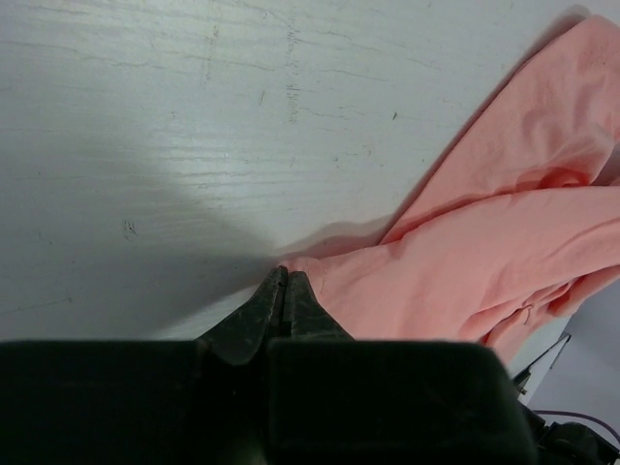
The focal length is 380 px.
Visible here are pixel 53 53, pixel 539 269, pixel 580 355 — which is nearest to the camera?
pixel 53 53

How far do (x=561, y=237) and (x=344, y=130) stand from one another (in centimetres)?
24.4

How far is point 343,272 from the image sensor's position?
17.9 cm

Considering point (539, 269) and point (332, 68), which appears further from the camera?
point (539, 269)

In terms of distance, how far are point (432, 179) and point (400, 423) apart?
182mm

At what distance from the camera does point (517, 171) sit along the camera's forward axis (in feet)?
0.75

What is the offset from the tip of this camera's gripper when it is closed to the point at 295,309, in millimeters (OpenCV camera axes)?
(4, 3, -48)

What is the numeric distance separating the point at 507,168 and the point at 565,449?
0.50 m

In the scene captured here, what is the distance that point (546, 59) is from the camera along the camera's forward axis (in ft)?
0.68

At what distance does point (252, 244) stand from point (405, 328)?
13.4 cm

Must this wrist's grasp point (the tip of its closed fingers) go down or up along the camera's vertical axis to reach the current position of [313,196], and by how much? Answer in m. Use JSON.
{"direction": "up", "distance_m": 0.033}

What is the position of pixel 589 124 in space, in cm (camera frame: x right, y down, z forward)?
(17.7, -6.9, 23.3)

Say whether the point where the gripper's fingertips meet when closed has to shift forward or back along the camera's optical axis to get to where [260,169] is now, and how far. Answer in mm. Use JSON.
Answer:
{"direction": "back", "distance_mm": 19}

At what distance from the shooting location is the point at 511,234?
10.27 inches

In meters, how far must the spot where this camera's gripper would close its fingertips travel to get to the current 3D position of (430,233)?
0.10

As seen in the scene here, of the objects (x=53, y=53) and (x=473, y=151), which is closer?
(x=53, y=53)

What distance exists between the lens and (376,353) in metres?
0.03

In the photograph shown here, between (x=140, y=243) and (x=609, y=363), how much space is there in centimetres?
91.9

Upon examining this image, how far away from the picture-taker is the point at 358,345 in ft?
0.11

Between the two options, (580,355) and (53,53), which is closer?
(53,53)

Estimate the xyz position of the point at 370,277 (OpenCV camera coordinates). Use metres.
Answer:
(0.034, 0.021, 0.193)

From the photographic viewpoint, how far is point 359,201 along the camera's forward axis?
172 millimetres

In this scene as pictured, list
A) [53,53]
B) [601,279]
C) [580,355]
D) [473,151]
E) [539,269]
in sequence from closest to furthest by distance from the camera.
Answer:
[53,53] < [473,151] < [539,269] < [601,279] < [580,355]

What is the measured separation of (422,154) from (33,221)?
0.16 metres

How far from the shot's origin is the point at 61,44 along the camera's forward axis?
0.273 ft

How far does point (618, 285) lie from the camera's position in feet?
2.27

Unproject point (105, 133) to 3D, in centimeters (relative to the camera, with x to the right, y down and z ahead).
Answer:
(-5.1, -2.6, 9.6)
